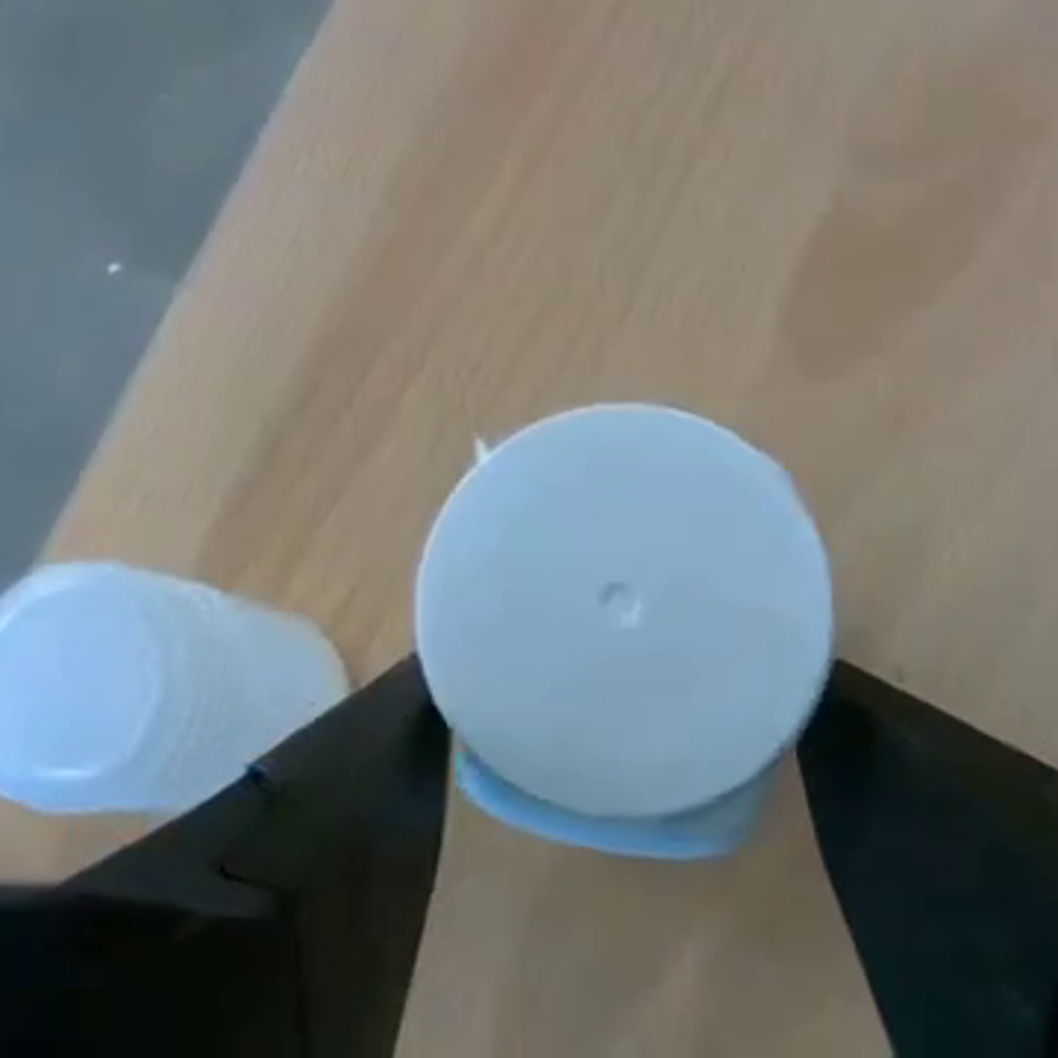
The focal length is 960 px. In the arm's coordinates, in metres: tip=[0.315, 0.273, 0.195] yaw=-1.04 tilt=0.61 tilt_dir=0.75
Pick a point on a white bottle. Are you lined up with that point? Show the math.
White bottle: at (624, 606)
Going straight down, the gripper lands at: (643, 702)
Gap right in the image: about 0.000 m
Gap up in the image: about 0.007 m
Image right, in the arm's axes = (cos(yaw), sin(yaw)) = (cos(-1.04), sin(-1.04)) = (0.506, -0.862)
Image up, in the arm's axes = (-sin(yaw), cos(yaw)) = (0.862, 0.506)
Move = gap right * image right + gap up * image up = 0.000 * (0.506, -0.862) + 0.007 * (0.862, 0.506) = (0.006, 0.004) m
New position = tip + move = (0.315, 0.273) + (0.006, 0.004) = (0.321, 0.277) m
Distance to move = sqrt(0.006^2 + 0.004^2) = 0.007 m
Lined up (within 0.02 m)? 0.007 < 0.02, so yes
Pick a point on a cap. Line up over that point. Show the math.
Cap: at (786, 739)
Going straight down, the gripper lands at: (643, 702)
Gap right in the image: about 0.014 m
Gap up in the image: about -0.005 m
Image right, in the arm's axes = (cos(yaw), sin(yaw)) = (cos(-1.04), sin(-1.04)) = (0.506, -0.862)
Image up, in the arm's axes = (-sin(yaw), cos(yaw)) = (0.862, 0.506)
Move = gap right * image right + gap up * image up = 0.014 * (0.506, -0.862) + (-0.005) * (0.862, 0.506) = (0.003, -0.015) m
New position = tip + move = (0.315, 0.273) + (0.003, -0.015) = (0.318, 0.258) m
Distance to move = sqrt(0.003^2 + (-0.015)^2) = 0.015 m
Lined up to begin with (within 0.02 m)? 0.015 < 0.02, so yes
